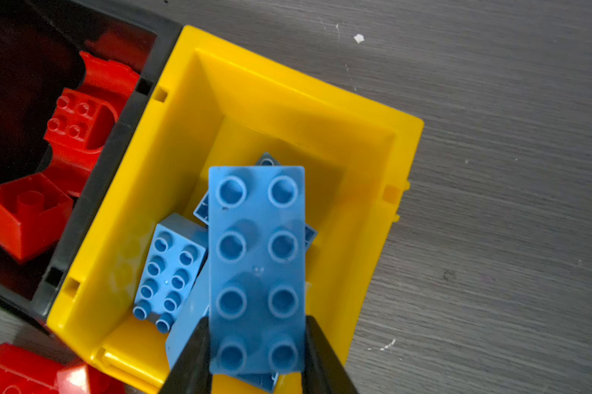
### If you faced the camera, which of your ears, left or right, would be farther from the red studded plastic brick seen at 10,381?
left

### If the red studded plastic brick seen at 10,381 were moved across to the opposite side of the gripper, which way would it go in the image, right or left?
right

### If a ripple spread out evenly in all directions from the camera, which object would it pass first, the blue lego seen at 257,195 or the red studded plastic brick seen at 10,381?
the blue lego

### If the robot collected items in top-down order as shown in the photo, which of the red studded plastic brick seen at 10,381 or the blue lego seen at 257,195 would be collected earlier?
the blue lego

